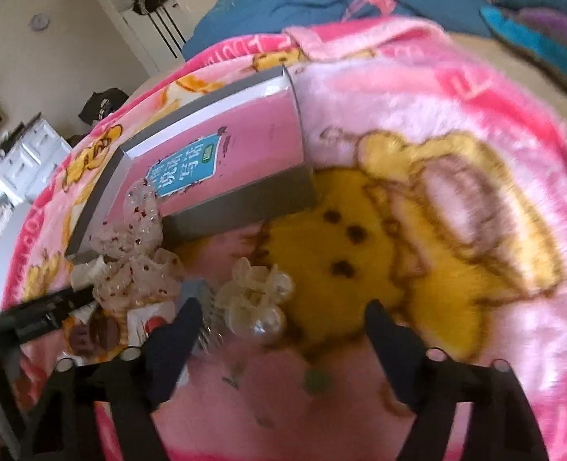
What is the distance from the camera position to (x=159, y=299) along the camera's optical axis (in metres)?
0.157

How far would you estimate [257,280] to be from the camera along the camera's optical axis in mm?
140

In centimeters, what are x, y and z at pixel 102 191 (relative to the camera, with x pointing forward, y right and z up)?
(30.8, -27.2, 6.0)

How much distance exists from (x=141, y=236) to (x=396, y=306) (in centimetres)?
16.9

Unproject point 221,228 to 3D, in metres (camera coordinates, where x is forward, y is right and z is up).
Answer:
(0.196, -0.048, 0.002)

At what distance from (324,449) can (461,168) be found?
0.197 m

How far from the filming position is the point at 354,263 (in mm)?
146

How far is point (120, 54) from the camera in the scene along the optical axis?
2.018 m

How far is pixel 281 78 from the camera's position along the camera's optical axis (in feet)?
0.991

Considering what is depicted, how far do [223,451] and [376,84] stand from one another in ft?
1.132

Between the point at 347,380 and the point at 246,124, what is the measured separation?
28.1 cm

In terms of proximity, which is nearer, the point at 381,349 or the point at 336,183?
the point at 381,349

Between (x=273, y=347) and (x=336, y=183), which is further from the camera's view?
(x=336, y=183)

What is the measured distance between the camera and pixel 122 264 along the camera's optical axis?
0.558 ft

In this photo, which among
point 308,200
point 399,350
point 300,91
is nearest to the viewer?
point 399,350

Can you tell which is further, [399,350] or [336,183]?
[336,183]

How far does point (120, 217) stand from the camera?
28.3cm

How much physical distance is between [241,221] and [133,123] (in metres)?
0.545

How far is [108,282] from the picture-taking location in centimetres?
16.3

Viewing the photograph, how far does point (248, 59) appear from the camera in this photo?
0.413 m

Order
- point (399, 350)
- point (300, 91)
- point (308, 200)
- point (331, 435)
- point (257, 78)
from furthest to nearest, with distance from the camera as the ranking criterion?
point (257, 78), point (300, 91), point (308, 200), point (331, 435), point (399, 350)

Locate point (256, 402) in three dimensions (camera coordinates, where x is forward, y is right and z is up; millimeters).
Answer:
(115, -15, -93)

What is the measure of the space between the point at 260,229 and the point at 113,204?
268mm
